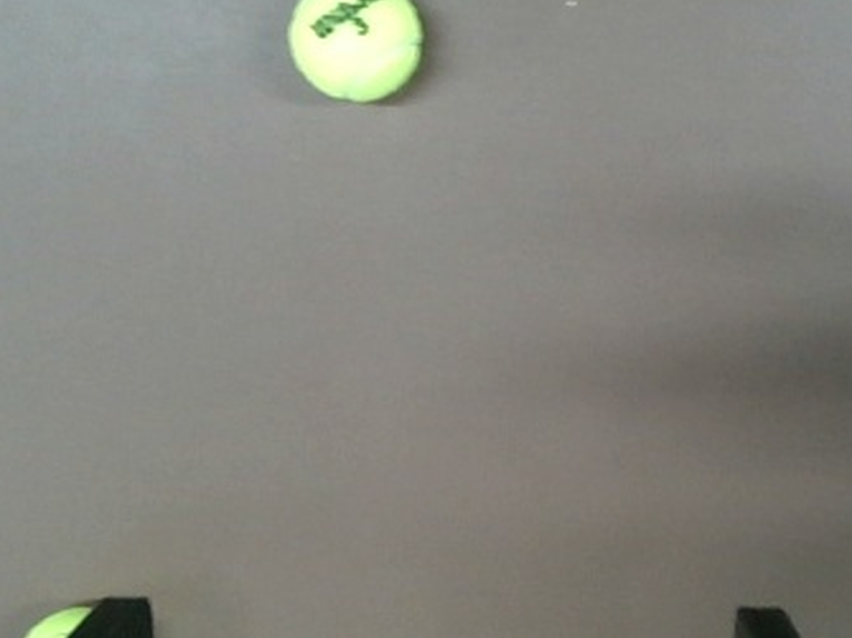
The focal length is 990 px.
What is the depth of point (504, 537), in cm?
63.5
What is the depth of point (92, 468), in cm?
61.9
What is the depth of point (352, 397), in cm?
61.3
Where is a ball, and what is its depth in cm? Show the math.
Position in the image: (354, 36)
Edge pixels: (288, 36), (423, 36)
Size in the image = 423 - 288 = 135 px
True size ≈ 7.1 cm
Distance = focal length × true size / size in the image = 990 × 7.1 / 135 = 52.1 cm
